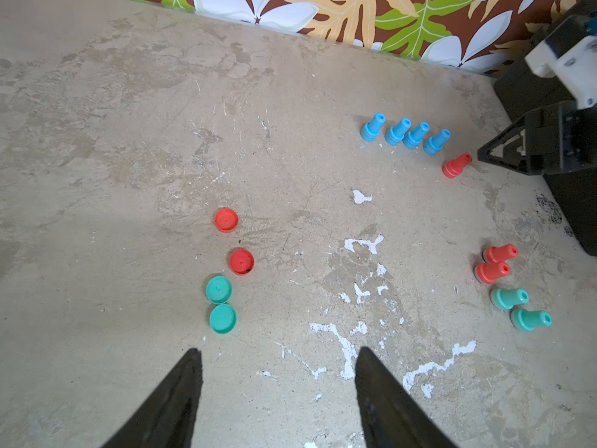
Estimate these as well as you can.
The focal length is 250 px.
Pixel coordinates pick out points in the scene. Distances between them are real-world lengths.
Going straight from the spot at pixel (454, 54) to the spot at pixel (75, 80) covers 75 cm.
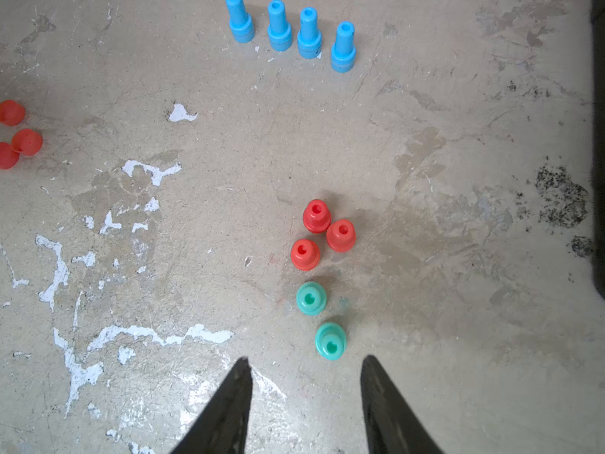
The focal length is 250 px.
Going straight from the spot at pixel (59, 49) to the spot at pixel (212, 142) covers 23 cm.
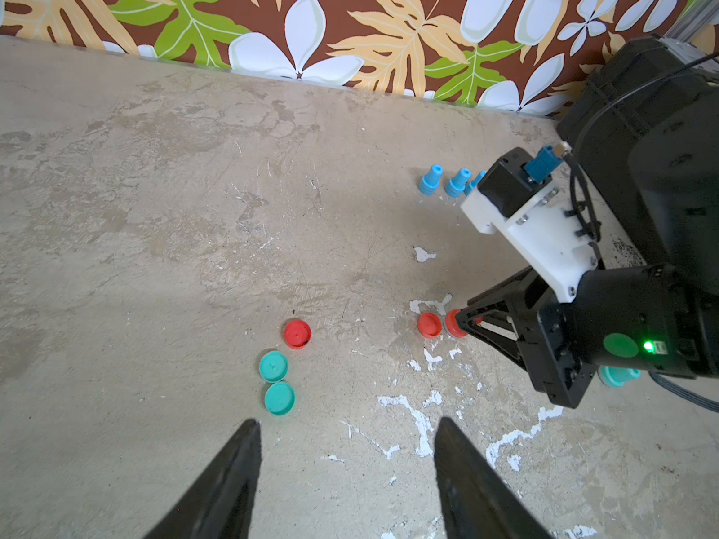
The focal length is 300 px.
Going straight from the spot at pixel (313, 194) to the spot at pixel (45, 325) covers 28 cm.
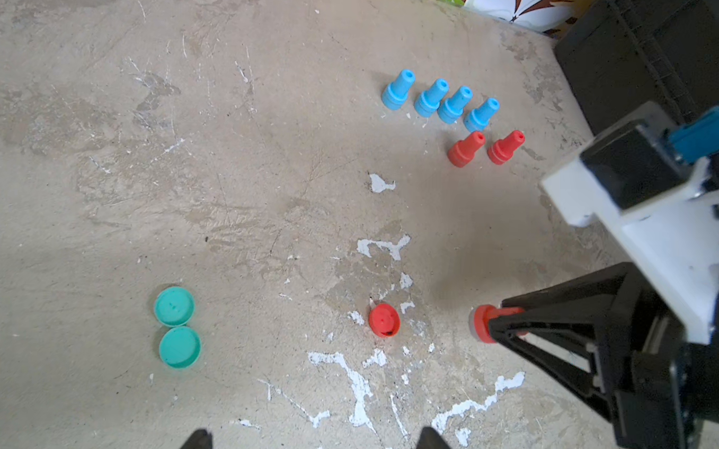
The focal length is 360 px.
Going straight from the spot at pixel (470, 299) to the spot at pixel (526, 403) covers 10 cm.
